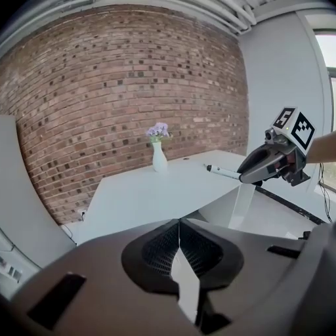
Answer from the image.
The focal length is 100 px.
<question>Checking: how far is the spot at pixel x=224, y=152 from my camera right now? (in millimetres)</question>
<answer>approx. 987 mm</answer>
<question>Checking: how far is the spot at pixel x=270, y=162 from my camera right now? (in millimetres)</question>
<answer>approx. 132 mm</answer>
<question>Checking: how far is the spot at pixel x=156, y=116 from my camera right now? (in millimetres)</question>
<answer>approx. 800 mm</answer>
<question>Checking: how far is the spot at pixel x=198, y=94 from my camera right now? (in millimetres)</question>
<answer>approx. 837 mm</answer>
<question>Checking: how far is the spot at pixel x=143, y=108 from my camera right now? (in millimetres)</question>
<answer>approx. 747 mm</answer>
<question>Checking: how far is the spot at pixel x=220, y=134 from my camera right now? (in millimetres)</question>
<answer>approx. 1091 mm</answer>
